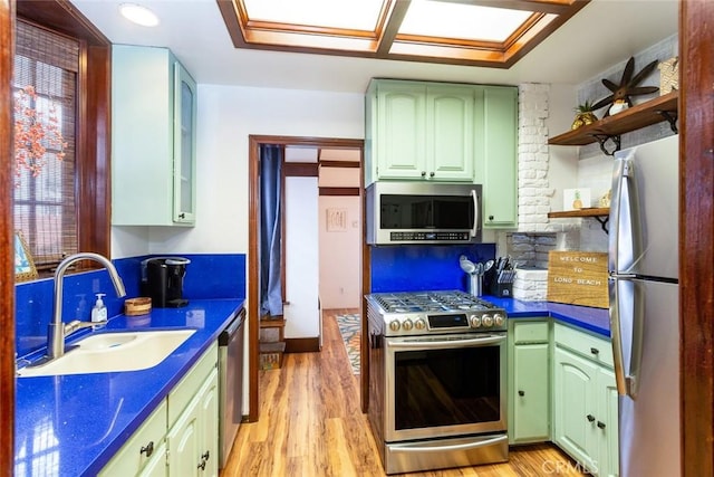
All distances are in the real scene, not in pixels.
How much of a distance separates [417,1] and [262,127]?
1331 millimetres

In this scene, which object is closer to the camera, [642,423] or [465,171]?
[642,423]

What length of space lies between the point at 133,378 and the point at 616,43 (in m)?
2.85

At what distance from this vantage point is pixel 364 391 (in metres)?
2.59

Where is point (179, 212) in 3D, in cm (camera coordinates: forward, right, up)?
(203, -108, 16)

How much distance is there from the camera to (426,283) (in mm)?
2617

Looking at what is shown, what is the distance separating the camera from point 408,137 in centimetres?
232

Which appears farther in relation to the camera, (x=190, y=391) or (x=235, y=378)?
(x=235, y=378)

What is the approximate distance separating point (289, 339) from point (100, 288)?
2.31 m

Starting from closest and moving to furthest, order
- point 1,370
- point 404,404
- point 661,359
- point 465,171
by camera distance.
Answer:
point 1,370, point 661,359, point 404,404, point 465,171

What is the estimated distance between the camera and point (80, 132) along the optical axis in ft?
5.86

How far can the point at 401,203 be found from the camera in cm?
224

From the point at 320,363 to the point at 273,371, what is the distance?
0.49 meters

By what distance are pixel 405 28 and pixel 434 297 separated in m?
1.70

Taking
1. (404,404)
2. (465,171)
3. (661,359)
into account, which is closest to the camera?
(661,359)

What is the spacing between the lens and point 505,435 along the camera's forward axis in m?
2.03

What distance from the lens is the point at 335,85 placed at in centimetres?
239

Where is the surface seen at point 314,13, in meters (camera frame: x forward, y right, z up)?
(1.77, -0.23, 1.19)

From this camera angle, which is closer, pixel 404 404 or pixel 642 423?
pixel 642 423

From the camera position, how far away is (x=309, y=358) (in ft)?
12.1

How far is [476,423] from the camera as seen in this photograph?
2.00 m

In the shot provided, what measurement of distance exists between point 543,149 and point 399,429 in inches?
85.1

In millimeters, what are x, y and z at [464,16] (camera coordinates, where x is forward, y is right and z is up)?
(1790, 578, 1193)
